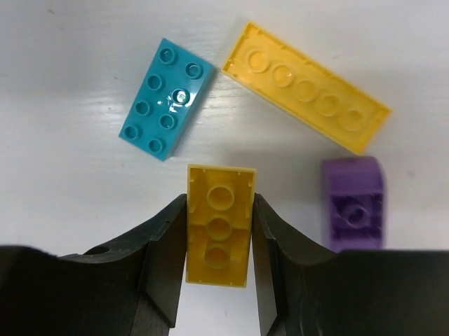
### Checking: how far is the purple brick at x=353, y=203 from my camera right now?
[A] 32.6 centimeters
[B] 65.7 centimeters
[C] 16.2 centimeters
C

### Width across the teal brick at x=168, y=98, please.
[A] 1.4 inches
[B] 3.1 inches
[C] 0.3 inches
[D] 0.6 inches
A

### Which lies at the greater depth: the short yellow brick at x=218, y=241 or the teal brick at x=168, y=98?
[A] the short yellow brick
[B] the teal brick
B

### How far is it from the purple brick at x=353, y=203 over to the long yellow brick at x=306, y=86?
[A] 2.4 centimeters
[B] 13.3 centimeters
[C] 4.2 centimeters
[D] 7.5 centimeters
D

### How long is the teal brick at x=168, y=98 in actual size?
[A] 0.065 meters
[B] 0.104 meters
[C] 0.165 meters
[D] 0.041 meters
A

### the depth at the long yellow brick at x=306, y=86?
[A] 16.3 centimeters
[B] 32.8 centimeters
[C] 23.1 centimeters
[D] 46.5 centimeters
A

